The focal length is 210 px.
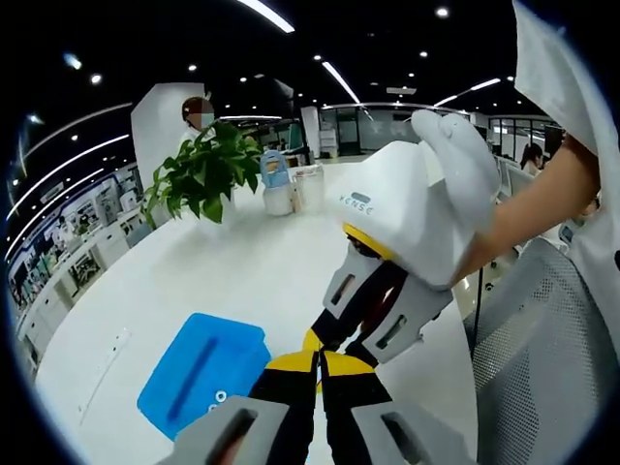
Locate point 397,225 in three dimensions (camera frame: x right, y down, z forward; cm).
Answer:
(2.7, -0.9, 6.7)

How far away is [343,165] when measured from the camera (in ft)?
4.488

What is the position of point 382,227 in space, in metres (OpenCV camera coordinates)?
(0.022, -0.008, 0.070)

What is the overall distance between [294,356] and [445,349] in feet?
0.703

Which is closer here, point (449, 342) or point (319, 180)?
point (449, 342)

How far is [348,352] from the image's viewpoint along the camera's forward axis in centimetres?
13.6

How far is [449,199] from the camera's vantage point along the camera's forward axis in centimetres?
6.8

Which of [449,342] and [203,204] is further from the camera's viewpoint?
[203,204]

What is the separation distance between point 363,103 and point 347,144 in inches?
54.93

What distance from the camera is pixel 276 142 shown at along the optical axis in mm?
4740

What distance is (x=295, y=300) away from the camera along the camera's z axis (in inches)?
12.58

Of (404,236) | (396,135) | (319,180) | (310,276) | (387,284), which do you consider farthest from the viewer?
(396,135)

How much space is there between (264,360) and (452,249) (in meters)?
0.233

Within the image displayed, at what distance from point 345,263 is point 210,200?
454 millimetres

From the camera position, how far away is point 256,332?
21.5cm

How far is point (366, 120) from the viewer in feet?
15.912

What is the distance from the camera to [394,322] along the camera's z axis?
118 mm
